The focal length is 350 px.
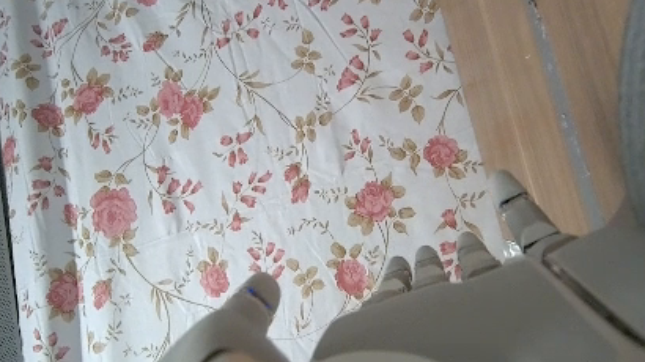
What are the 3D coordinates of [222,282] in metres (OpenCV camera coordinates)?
(-0.152, 0.146, 0.551)

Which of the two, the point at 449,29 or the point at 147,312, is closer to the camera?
the point at 449,29

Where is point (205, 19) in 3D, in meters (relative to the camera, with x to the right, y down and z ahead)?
(-0.193, -0.247, 0.624)

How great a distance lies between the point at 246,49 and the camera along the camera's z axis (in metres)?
0.59

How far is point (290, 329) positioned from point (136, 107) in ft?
1.43

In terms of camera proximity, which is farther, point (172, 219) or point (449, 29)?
point (172, 219)

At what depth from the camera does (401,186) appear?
0.50m

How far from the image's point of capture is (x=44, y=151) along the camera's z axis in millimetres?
685

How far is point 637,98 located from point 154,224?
627 millimetres

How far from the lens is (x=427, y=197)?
0.49 meters

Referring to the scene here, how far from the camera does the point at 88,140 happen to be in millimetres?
647

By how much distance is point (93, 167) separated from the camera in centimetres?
63.5

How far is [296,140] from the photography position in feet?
1.81

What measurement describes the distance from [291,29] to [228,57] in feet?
0.37

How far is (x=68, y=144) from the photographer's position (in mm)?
663

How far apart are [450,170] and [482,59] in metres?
0.16

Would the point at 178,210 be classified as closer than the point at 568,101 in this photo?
No

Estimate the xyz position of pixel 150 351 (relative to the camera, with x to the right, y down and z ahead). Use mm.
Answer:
(-267, 248, 562)

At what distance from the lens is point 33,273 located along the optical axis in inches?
25.02

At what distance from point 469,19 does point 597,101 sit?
232 mm

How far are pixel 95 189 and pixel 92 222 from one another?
0.05m

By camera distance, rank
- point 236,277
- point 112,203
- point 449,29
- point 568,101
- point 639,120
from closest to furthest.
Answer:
point 639,120 < point 568,101 < point 449,29 < point 236,277 < point 112,203

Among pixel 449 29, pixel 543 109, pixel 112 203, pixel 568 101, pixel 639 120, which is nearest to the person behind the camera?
pixel 639 120
